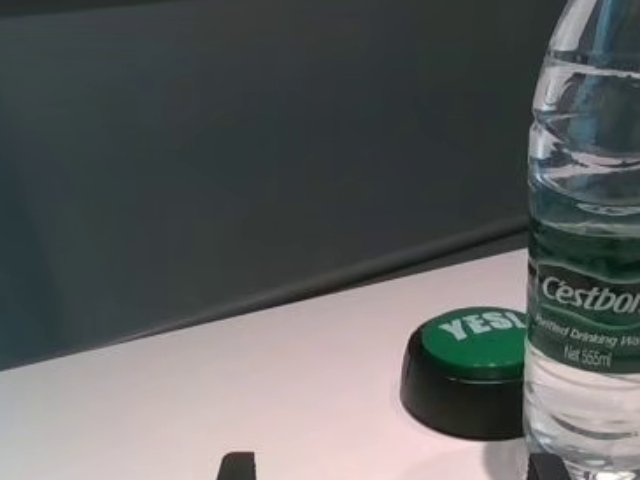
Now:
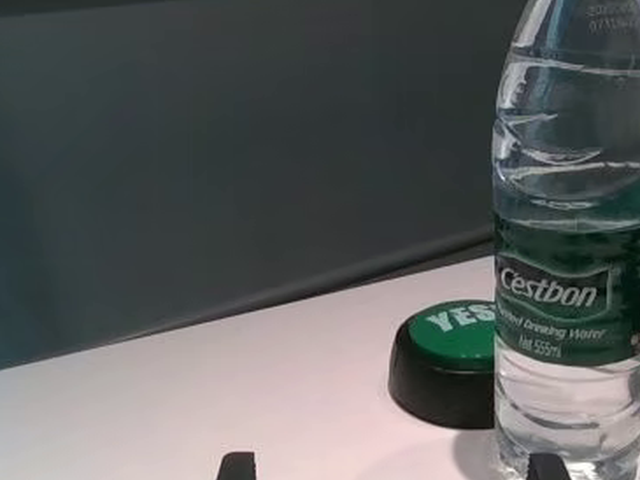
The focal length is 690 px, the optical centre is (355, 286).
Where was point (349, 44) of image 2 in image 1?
[350, 45]
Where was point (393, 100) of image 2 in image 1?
[394, 101]
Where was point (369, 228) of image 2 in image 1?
[369, 229]
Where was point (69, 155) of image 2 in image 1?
[69, 155]
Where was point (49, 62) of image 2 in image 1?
[50, 62]
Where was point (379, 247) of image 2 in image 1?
[380, 248]
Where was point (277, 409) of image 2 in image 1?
[281, 410]
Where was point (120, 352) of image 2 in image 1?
[122, 354]
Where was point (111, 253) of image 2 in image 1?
[112, 253]
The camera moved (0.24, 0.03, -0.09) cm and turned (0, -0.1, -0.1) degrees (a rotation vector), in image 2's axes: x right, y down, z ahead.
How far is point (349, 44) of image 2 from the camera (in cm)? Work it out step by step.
Match in image 1: (350, 45)
Lens distortion: small
Without the rotation = (350, 45) rotated by (0, 0.1, 0.1) degrees = (352, 45)
Parallax in x = 352 - 349 = 3 px, too small to triangulate
Depth ≈ 91.7 cm
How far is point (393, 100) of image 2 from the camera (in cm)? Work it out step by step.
Match in image 1: (394, 101)
Lens distortion: small
Without the rotation = (394, 101) rotated by (0, 0.1, 0.1) degrees = (396, 101)
Parallax in x = 396 - 393 = 3 px, too small to triangulate
Depth ≈ 97.4 cm
